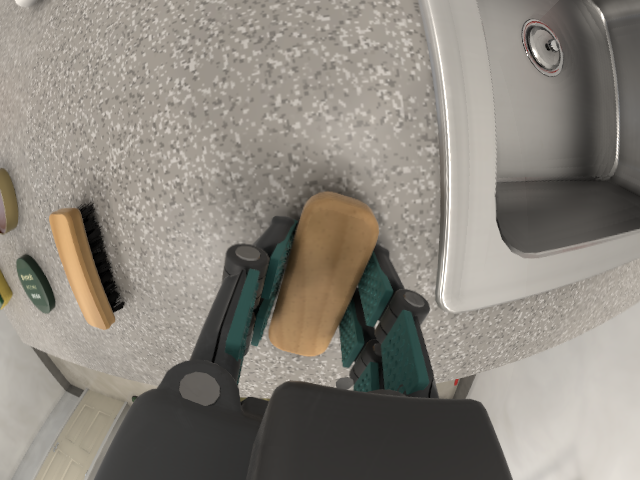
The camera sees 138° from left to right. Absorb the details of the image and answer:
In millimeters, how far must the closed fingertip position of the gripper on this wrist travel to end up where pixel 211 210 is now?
77

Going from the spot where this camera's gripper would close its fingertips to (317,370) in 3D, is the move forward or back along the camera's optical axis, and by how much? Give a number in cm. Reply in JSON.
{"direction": "forward", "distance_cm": 6.5}

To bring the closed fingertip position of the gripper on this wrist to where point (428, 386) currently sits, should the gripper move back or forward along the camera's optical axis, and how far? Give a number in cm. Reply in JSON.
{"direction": "back", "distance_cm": 7.2}

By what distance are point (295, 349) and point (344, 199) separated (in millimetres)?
89

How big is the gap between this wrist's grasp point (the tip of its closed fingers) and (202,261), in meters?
0.08

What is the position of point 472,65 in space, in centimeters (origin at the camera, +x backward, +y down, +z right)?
(-10.5, -9.5, 8.3)

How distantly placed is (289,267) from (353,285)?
0.103ft

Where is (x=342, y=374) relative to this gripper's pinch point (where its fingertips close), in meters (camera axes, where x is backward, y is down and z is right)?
(-0.067, 0.088, 0.020)

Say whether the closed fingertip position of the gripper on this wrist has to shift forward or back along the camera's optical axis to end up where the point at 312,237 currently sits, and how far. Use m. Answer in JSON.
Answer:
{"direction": "back", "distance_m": 0.019}

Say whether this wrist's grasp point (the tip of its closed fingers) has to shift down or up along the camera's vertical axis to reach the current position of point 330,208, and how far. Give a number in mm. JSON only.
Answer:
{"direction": "up", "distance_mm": 37}

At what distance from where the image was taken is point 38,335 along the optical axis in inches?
9.50

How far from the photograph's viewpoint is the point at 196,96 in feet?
0.40

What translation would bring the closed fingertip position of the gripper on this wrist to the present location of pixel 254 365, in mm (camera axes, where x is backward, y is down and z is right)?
(-67, 81, -54)

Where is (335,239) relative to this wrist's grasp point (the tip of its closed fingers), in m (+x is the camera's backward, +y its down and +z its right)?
(0.019, -0.024, 0.008)

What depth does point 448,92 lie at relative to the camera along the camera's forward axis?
0.11m

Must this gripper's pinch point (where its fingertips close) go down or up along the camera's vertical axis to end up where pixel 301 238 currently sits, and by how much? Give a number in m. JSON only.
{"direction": "up", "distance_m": 0.025}

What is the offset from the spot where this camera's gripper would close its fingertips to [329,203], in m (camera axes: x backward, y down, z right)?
(0.025, -0.039, 0.005)

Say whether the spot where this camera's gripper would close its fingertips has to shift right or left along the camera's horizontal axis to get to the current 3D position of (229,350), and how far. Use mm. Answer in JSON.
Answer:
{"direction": "left", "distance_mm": 20}

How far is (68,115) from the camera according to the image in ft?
0.39

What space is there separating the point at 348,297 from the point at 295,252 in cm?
3.5
